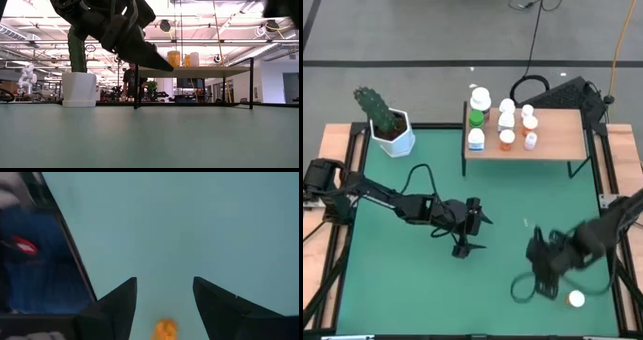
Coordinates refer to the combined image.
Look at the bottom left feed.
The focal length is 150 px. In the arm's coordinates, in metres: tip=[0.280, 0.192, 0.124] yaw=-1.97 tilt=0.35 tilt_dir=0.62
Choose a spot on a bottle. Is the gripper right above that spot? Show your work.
Bottle: at (164, 329)
Spot straight below the gripper: (181, 255)
Offset right in the picture ≈ -0.023 m
Offset up in the picture ≈ -0.124 m
Picture right, in the arm's axes = (cos(yaw), sin(yaw)) = (cos(-1.97), sin(-1.97)) = (-0.389, -0.921)
Picture up, in the arm's axes = (-sin(yaw), cos(yaw)) = (0.921, -0.389)
Move = offset right · picture right + offset up · picture up = -0.023 · (-0.389, -0.921) + (-0.124) · (0.921, -0.389) = (-0.105, 0.069) m
Target = tip + move = (0.280, 0.192) + (-0.105, 0.069) = (0.175, 0.261) m
Distance to move = √((-0.105)² + 0.069²) = 0.126 m
Lined up (within 0.02 m)? 0.126 ≥ 0.02, so no
